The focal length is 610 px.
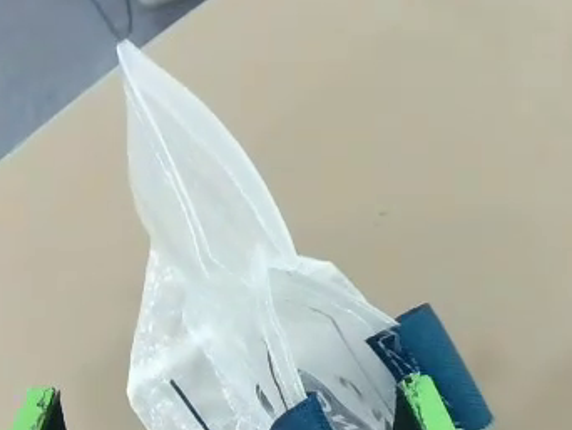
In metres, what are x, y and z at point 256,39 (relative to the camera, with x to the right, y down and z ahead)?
(-0.020, -0.127, 0.426)

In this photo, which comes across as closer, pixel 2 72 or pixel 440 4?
pixel 440 4

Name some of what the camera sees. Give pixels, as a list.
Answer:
- bag [206, 333]

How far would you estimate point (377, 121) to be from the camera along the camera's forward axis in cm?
41.8

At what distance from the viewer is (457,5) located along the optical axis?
17.05 inches

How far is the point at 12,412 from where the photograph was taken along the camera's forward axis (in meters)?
0.386

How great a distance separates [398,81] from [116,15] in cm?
116.6

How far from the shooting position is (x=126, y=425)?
0.385 m

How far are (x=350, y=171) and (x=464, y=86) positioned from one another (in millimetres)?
108

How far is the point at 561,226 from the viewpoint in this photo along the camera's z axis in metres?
0.408

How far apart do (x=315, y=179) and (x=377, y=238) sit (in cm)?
5.7

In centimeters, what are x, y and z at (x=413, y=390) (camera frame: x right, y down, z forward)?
(2.9, 3.9, 13.0)

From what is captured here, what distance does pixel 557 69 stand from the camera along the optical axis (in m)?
0.427

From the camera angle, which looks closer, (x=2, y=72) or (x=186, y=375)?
(x=186, y=375)

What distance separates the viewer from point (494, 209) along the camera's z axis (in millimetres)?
409

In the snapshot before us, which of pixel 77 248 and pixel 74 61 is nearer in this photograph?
pixel 77 248

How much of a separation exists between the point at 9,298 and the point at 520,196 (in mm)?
371

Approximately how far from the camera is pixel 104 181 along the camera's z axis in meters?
0.411
